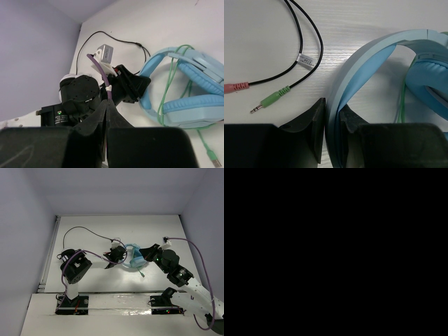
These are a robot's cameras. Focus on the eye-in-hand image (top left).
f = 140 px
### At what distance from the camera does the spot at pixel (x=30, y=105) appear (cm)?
about 72.0 cm

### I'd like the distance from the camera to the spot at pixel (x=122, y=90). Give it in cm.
about 32.0 cm

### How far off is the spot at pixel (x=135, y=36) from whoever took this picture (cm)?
about 51.8 cm

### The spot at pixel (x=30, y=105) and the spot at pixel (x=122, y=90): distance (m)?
about 0.613 m

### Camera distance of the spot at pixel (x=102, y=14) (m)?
about 0.736 m

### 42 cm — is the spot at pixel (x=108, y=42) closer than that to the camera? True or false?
false

